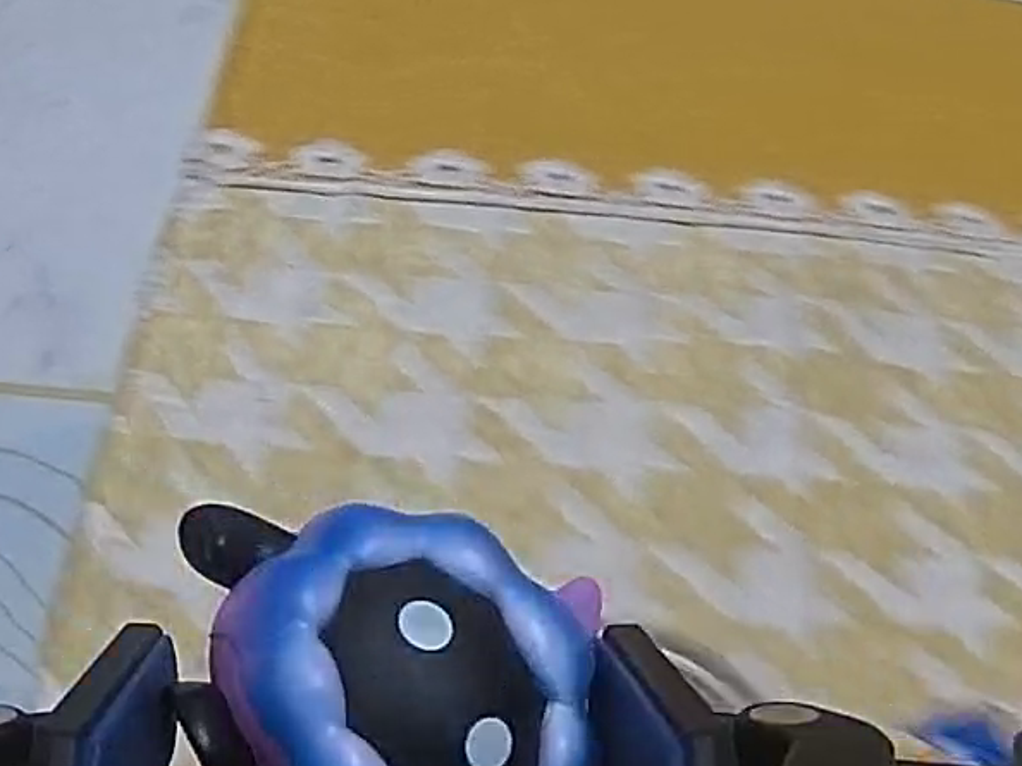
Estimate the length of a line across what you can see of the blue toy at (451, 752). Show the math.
True span ~ 4.3 cm
Opposite edges: (197, 752), (596, 752)
Span in pixels = 596 - 197 = 399 px
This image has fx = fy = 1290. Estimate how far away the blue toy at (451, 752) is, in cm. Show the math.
Distance from the camera = focal length * true span / span in pixels = 1290 * 4.3 / 399 = 13.9 cm
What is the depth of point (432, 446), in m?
0.311
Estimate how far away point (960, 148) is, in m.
0.425
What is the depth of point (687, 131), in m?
0.415
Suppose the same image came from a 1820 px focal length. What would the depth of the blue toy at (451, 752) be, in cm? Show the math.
Distance from the camera = focal length * true span / span in pixels = 1820 * 4.3 / 399 = 19.6 cm
